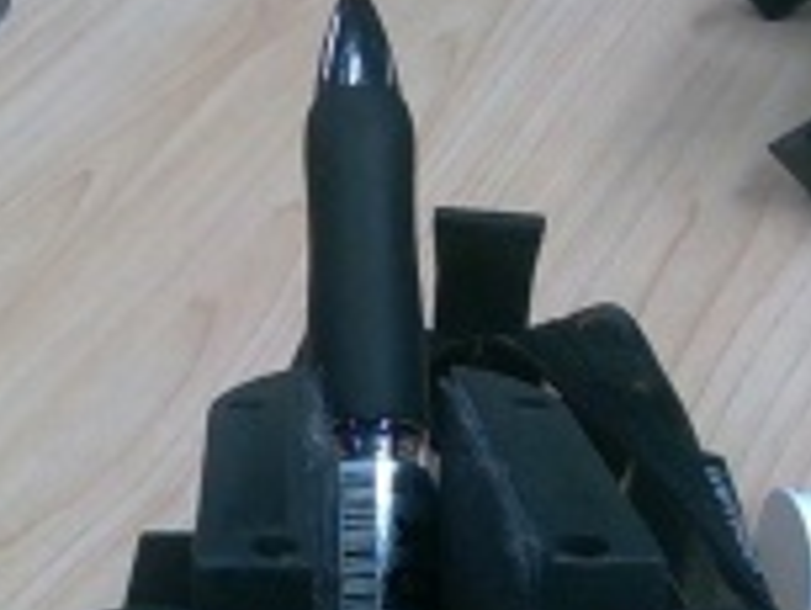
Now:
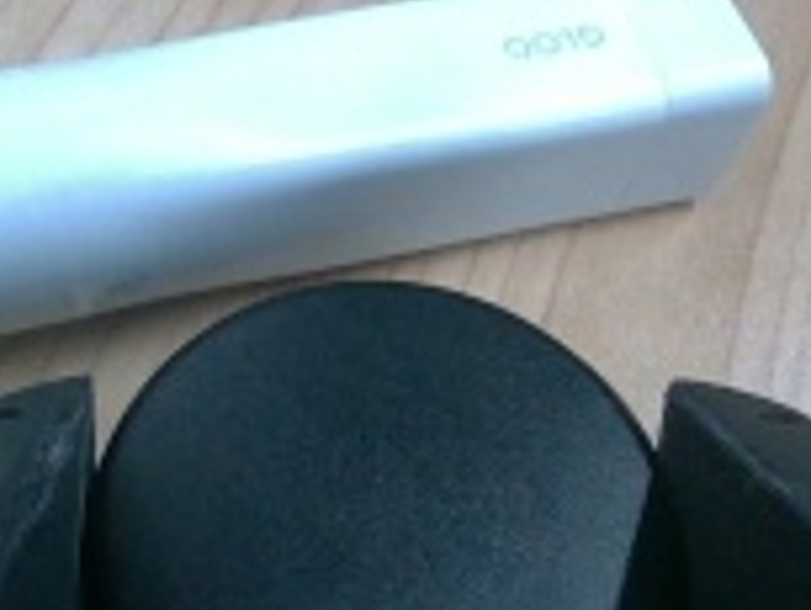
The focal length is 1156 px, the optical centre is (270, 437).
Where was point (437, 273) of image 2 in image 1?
out of view
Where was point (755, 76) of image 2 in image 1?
out of view
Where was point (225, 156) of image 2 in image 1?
out of view
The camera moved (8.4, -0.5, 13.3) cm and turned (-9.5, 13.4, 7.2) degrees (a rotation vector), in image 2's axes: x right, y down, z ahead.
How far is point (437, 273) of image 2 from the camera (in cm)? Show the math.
In image 1: out of view, so can't triangulate
Estimated depth ≈ 12.3 cm
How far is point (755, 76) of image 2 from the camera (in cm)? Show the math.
In image 1: out of view, so can't triangulate
Estimated depth ≈ 11.3 cm
